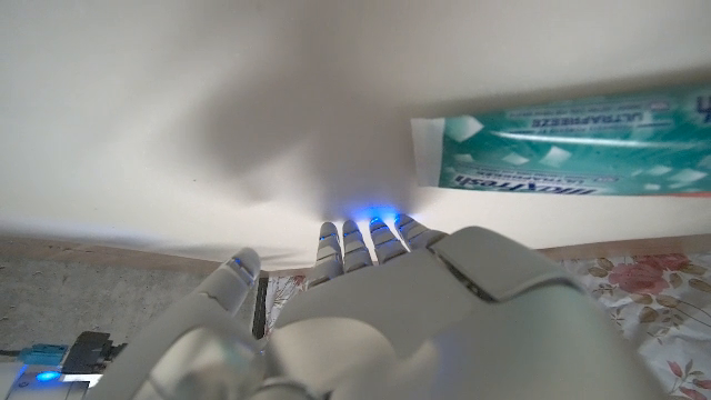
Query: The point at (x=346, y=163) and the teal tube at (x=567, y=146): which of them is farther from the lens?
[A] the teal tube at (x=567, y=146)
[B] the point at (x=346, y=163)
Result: [B]
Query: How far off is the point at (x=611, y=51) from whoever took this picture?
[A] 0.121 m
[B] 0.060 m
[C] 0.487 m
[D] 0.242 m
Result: [B]
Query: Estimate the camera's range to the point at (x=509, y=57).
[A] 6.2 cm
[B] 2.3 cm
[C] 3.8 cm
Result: [A]
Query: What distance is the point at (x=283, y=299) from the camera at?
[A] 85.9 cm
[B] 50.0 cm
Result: [A]
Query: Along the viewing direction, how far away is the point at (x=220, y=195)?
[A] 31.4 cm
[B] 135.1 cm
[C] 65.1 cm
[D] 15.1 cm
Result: [D]
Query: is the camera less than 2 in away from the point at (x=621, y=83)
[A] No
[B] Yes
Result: [A]
